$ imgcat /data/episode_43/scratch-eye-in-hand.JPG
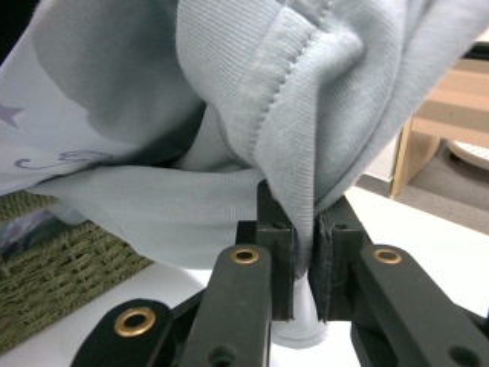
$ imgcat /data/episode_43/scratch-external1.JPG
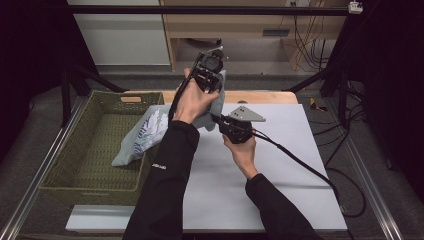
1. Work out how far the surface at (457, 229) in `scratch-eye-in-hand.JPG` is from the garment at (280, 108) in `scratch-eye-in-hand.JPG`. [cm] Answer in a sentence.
The distance from the surface at (457, 229) in `scratch-eye-in-hand.JPG` to the garment at (280, 108) in `scratch-eye-in-hand.JPG` is 38.5 cm.
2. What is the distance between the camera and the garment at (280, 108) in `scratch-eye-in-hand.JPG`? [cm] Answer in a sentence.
Judging by eye, the garment at (280, 108) in `scratch-eye-in-hand.JPG` is 7.6 cm from the camera.
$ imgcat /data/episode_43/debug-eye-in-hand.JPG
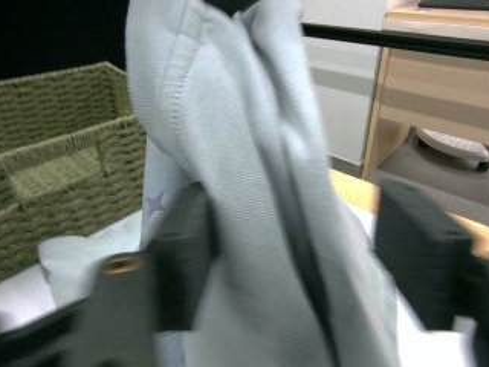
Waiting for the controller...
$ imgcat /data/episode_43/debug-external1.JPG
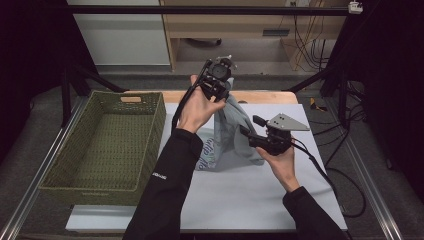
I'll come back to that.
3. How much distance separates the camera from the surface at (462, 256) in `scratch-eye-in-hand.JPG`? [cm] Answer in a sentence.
Along the camera's viewing axis, the surface at (462, 256) in `scratch-eye-in-hand.JPG` is 33.2 cm out.
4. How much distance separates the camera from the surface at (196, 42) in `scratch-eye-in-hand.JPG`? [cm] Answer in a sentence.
The range from the camera to the surface at (196, 42) in `scratch-eye-in-hand.JPG` is 8.0 cm.
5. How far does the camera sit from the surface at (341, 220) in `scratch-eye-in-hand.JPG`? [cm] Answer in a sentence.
Relative to the camera, the surface at (341, 220) in `scratch-eye-in-hand.JPG` sits at a depth of 8.2 cm.
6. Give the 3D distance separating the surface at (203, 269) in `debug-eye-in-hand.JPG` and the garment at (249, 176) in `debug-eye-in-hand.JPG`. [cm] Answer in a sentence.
The surface at (203, 269) in `debug-eye-in-hand.JPG` and the garment at (249, 176) in `debug-eye-in-hand.JPG` sit about 2.6 cm from each other.
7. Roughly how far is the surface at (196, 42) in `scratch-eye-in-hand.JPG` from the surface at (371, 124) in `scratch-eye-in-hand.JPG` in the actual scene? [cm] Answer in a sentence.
The surface at (196, 42) in `scratch-eye-in-hand.JPG` and the surface at (371, 124) in `scratch-eye-in-hand.JPG` are 4.6 cm apart.
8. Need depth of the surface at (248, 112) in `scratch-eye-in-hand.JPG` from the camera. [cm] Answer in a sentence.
Measured from the camera, the surface at (248, 112) in `scratch-eye-in-hand.JPG` is 8.0 cm away.
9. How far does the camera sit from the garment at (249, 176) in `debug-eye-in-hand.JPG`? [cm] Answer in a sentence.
Judging by eye, the garment at (249, 176) in `debug-eye-in-hand.JPG` is 8.8 cm from the camera.
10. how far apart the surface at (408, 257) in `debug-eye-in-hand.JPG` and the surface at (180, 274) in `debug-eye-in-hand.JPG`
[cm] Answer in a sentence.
The actual distance between the surface at (408, 257) in `debug-eye-in-hand.JPG` and the surface at (180, 274) in `debug-eye-in-hand.JPG` is close to 5.3 cm.
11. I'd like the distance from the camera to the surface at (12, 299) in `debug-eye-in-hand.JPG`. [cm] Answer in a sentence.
Looking through the camera, the surface at (12, 299) in `debug-eye-in-hand.JPG` is about 32.0 cm away.
